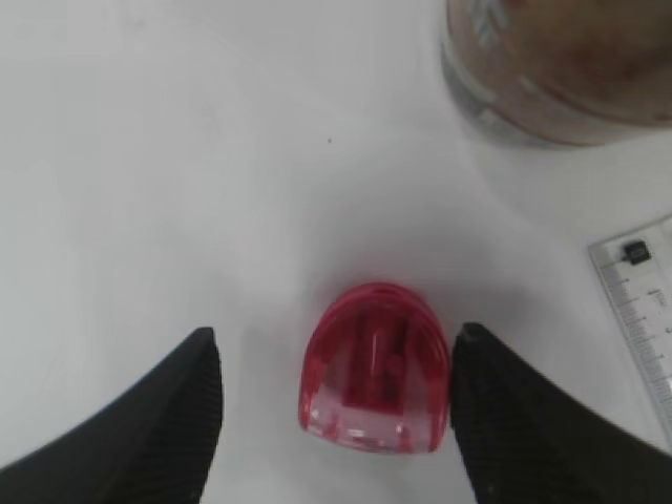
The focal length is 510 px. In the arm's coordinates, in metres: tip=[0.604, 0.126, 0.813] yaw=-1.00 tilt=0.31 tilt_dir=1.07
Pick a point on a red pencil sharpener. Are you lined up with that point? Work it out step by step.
Red pencil sharpener: pixel (376, 366)
Spot straight below the gripper: (335, 333)
Offset right in the picture ≈ 0.010 m
Offset up in the picture ≈ -0.007 m
Picture right, in the arm's axes = (cos(yaw), sin(yaw)) = (cos(-1.00), sin(-1.00)) = (0.540, -0.841)
Picture up, in the arm's axes = (-sin(yaw), cos(yaw)) = (0.841, 0.540)
Move = offset right × picture right + offset up × picture up = 0.010 × (0.540, -0.841) + (-0.007) × (0.841, 0.540) = (0.000, -0.012) m
New position = tip + move = (0.604, 0.126) + (0.000, -0.012) = (0.604, 0.114) m
Distance to move = √(0.000² + (-0.012)²) = 0.012 m
Lined up (within 0.02 m)? 0.012 < 0.02, so yes
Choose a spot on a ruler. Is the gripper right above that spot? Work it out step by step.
Ruler: pixel (633, 261)
Spot straight below the gripper: (335, 333)
Offset right in the picture ≈ 0.073 m
Offset up in the picture ≈ 0.016 m
Picture right, in the arm's axes = (cos(yaw), sin(yaw)) = (cos(-1.00), sin(-1.00)) = (0.540, -0.841)
Picture up, in the arm's axes = (-sin(yaw), cos(yaw)) = (0.841, 0.540)
Move = offset right × picture right + offset up × picture up = 0.073 × (0.540, -0.841) + 0.016 × (0.841, 0.540) = (0.053, -0.053) m
New position = tip + move = (0.604, 0.126) + (0.053, -0.053) = (0.657, 0.073) m
Distance to move = √(0.053² + (-0.053)²) = 0.075 m
Lined up (within 0.02 m)? 0.075 ≥ 0.02, so no
